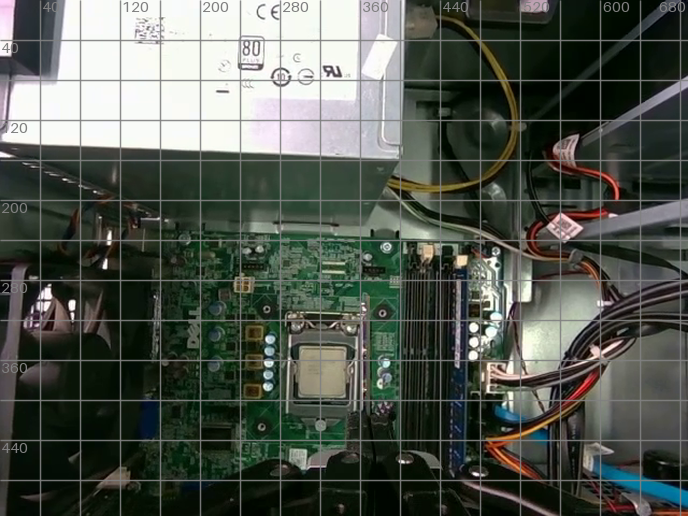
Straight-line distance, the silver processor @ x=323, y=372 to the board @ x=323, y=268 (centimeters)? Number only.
6.7
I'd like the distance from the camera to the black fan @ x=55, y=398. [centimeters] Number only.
15.7
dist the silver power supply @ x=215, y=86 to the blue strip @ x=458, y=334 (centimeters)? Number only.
19.1
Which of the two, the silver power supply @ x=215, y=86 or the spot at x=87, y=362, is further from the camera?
spot at x=87, y=362
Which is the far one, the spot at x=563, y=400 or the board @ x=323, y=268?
board @ x=323, y=268
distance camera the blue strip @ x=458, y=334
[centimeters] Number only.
25.7
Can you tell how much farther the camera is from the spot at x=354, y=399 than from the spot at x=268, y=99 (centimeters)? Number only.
13.0
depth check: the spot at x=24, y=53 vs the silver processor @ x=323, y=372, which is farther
silver processor @ x=323, y=372
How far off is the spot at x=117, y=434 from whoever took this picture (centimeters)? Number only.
20.3
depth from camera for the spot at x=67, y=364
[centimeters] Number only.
16.1
